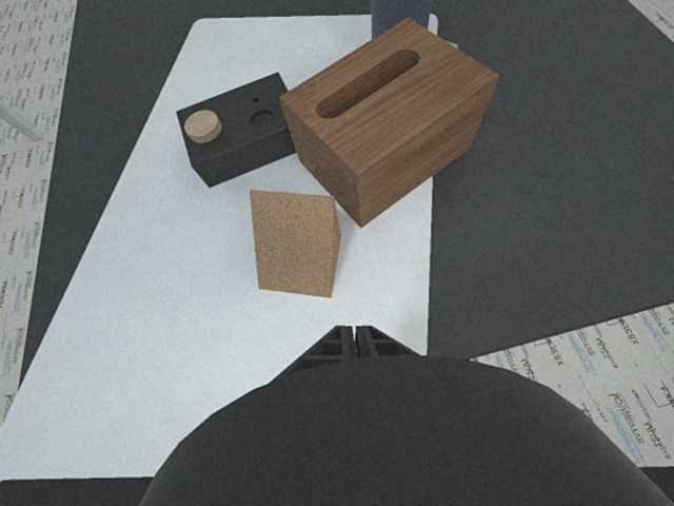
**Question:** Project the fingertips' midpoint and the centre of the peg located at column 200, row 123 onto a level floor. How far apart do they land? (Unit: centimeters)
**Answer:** 19.7

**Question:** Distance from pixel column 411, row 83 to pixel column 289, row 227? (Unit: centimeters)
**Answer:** 11.1

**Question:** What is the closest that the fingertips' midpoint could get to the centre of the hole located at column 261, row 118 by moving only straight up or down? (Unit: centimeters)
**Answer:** 18.2

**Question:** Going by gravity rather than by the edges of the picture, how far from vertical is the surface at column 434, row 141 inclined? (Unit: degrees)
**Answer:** 0

